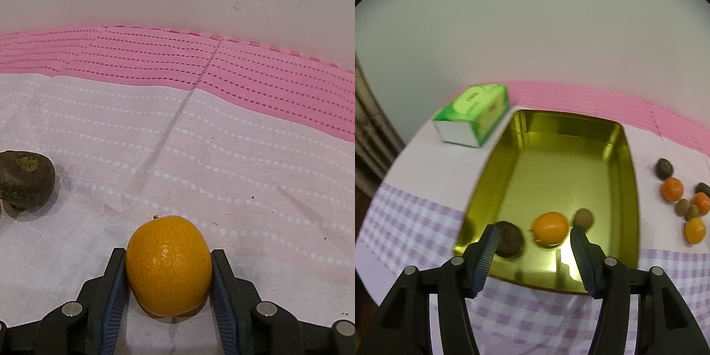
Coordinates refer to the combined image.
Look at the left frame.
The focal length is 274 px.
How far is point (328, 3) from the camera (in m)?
0.23
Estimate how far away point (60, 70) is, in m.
0.26
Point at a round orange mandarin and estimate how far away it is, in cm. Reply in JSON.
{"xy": [168, 264], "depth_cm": 9.6}
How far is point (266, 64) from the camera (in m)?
0.26
